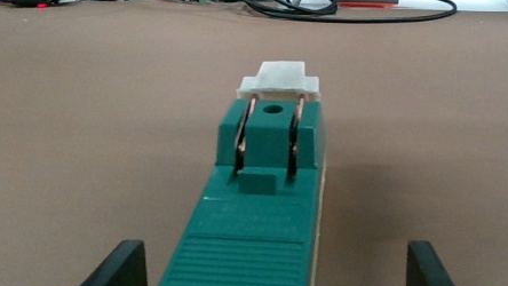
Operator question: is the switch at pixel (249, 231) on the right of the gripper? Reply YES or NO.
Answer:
NO
